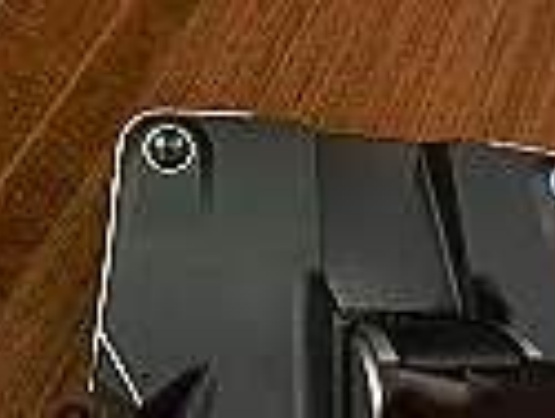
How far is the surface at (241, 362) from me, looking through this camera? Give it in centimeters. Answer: Maybe 40.5 centimeters.
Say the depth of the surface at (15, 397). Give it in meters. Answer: Looks like 0.597 meters.
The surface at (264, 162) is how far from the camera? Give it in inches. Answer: The depth is 18.3 inches.
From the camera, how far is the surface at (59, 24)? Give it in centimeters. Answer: Roughly 71.9 centimeters.
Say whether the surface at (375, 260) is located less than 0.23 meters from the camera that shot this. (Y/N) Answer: N
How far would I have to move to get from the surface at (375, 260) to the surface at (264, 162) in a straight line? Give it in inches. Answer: Around 7.2 inches, point to point.
